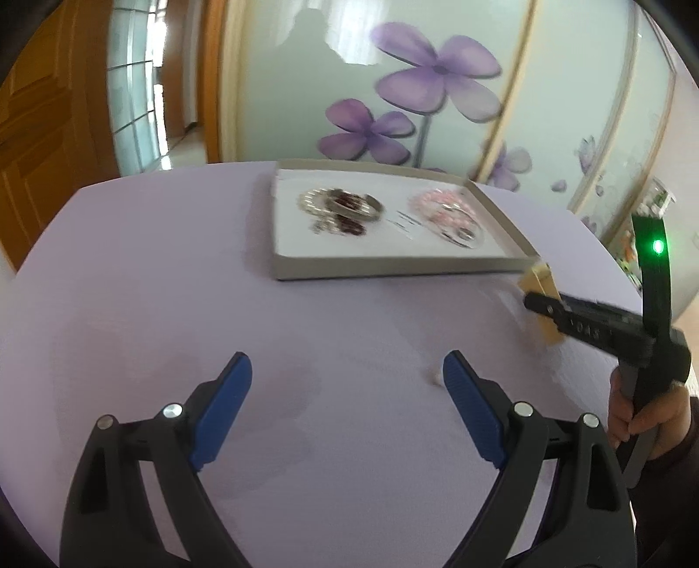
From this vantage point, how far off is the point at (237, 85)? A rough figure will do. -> Its depth is about 48 cm.
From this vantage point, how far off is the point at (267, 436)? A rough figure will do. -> Its depth is about 13 cm.
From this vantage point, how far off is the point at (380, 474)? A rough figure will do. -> Its depth is about 13 cm.
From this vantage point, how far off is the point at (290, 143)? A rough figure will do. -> Its depth is about 65 cm.
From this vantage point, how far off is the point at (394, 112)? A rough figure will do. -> Its depth is about 62 cm.
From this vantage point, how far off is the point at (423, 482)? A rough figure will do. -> Its depth is about 12 cm.
